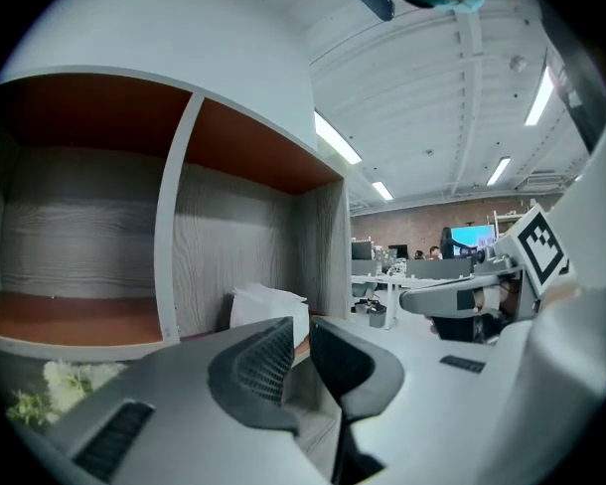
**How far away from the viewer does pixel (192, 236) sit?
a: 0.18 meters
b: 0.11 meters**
a

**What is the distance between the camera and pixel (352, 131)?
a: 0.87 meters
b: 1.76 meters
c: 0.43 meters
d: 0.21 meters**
b

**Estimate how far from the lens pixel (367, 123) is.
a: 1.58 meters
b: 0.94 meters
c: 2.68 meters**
a

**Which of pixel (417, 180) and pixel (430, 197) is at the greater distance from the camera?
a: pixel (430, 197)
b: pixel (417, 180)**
a

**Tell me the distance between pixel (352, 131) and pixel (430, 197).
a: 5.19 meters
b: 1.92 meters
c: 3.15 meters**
c

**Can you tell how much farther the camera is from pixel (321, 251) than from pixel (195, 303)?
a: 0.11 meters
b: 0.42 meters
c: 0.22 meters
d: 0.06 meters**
a

